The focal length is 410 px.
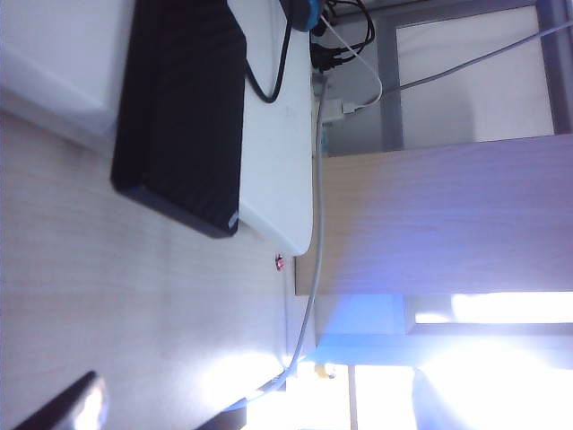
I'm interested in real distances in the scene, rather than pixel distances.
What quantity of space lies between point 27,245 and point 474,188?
0.51m

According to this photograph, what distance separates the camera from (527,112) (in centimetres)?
65.5

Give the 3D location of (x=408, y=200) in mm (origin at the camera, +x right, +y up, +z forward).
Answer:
(168, 20, 557)

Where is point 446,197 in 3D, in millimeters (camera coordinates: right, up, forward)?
(214, 24, 544)

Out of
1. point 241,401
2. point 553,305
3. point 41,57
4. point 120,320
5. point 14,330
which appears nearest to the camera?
point 41,57

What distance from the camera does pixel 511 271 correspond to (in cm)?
50.7

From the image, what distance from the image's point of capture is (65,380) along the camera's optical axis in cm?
17.5

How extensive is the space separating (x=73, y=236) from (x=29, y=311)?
0.124 ft

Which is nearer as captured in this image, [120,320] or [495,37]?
[120,320]

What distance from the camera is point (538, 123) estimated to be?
648mm

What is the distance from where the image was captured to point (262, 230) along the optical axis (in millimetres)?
292

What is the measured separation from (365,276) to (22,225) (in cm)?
45.4

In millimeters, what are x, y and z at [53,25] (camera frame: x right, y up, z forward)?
(-66, 54, 117)

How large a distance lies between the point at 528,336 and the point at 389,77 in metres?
0.47

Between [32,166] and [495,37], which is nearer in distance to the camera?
[32,166]

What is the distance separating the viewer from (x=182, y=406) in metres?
0.26

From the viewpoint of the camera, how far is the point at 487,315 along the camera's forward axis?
2.053ft

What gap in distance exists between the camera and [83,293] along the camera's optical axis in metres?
0.19

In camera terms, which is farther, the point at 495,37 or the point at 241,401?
the point at 495,37

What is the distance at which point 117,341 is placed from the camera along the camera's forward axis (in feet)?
0.68

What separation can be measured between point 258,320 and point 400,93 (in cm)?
49.9

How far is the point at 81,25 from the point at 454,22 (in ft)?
2.44

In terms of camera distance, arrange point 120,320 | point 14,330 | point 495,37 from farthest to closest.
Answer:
point 495,37
point 120,320
point 14,330
